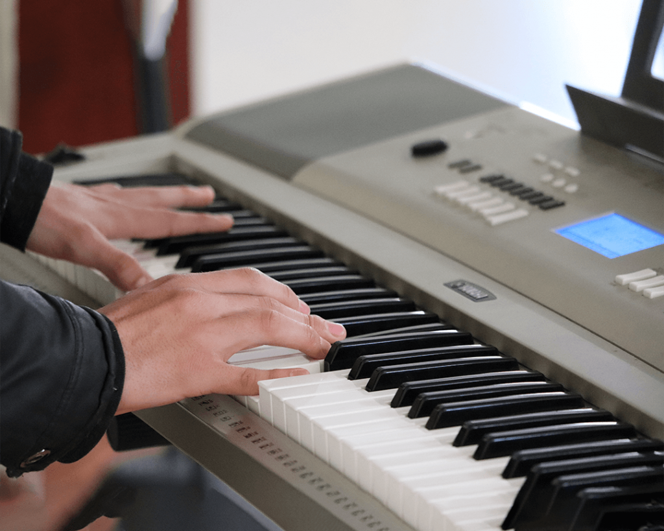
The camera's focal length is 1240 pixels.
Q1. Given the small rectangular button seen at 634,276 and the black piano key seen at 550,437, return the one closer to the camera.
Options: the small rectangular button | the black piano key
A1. the black piano key

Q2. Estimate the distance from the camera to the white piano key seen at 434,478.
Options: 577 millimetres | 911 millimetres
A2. 577 millimetres

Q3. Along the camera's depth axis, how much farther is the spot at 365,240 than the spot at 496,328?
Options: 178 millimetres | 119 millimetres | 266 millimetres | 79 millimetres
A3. 119 millimetres

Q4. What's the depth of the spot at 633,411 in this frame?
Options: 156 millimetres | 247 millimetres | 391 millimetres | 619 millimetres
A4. 619 millimetres

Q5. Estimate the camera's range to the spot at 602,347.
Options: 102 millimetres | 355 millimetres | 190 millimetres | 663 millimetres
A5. 663 millimetres

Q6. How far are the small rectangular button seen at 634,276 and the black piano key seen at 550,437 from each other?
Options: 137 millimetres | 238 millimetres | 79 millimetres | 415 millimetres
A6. 137 millimetres

